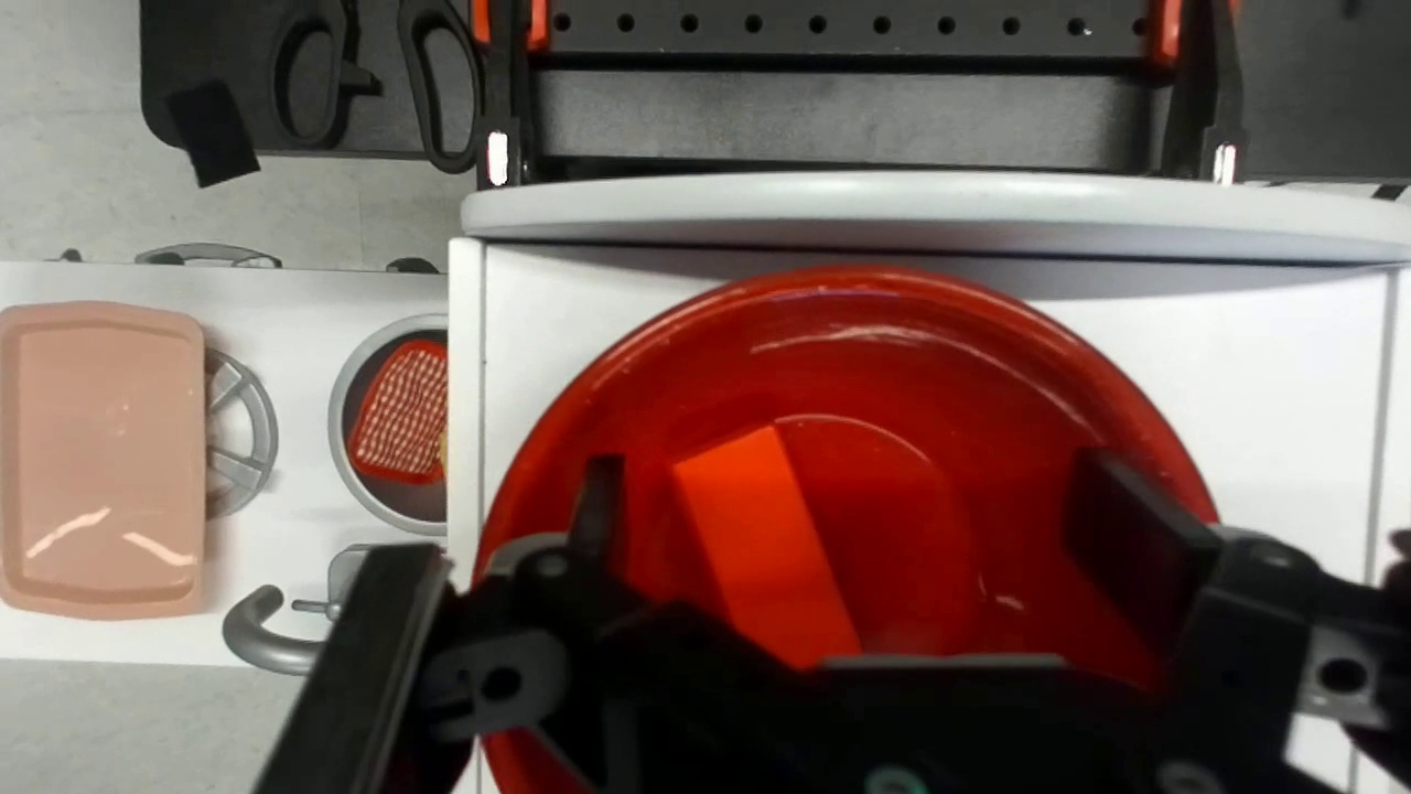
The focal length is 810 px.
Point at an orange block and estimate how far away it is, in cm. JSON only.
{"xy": [736, 486], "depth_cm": 20.1}
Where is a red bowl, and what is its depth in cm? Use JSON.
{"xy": [933, 395], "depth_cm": 19.3}
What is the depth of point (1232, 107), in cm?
28.8
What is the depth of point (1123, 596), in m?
0.142
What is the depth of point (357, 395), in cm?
59.2
